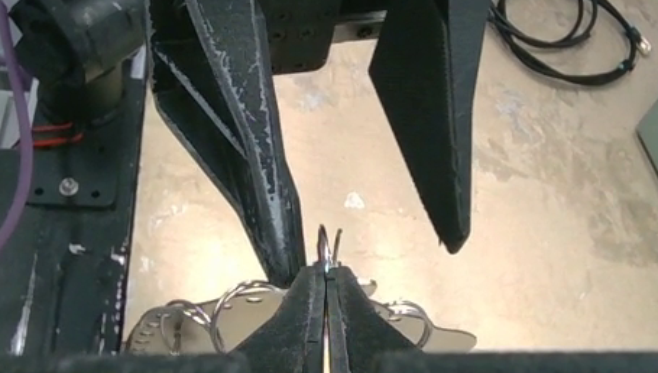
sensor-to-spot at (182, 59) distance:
18.0 centimeters
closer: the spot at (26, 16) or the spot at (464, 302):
The spot at (26, 16)
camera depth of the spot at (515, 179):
59.3 centimeters
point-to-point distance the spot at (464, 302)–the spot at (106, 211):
29.3 centimeters
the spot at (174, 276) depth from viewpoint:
47.3 centimeters
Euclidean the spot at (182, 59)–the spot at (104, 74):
31.9 centimeters
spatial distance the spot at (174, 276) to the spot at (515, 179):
32.3 centimeters
